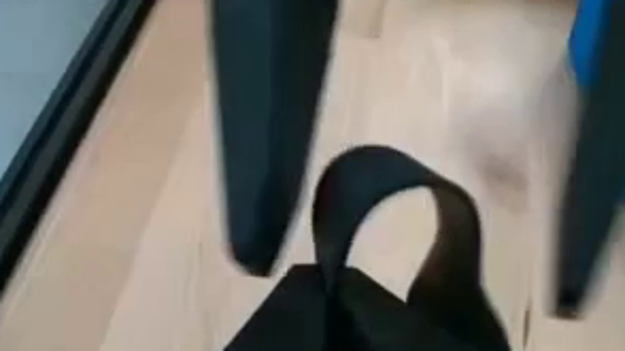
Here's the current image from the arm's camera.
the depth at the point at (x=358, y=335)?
Roughly 85 mm.
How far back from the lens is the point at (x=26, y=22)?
Roughly 1617 mm.
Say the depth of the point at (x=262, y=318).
Roughly 84 mm.
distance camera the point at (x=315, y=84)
Roughly 121 mm.
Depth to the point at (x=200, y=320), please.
Roughly 305 mm.
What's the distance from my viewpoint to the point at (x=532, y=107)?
Roughly 426 mm.
